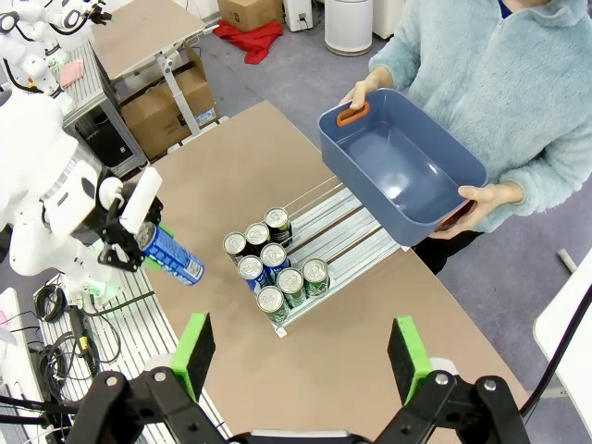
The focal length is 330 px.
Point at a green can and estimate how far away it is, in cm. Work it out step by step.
Position in the image: (290, 281)
Endpoints: (283, 292), (303, 280)
Size in the image = sqrt((303 - 283)^2 + (292 - 280)^2) = 23 px
Real size ≈ 4.5 cm
Depth = focal length * real size / size in the image = 330 * 4.5 / 23 = 64.6 cm
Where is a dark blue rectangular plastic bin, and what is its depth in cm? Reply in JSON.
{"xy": [401, 164], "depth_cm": 63.4}
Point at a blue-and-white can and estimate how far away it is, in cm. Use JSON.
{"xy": [157, 244], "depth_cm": 47.2}
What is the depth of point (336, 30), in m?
2.260
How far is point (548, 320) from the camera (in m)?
0.664
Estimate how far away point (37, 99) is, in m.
0.286
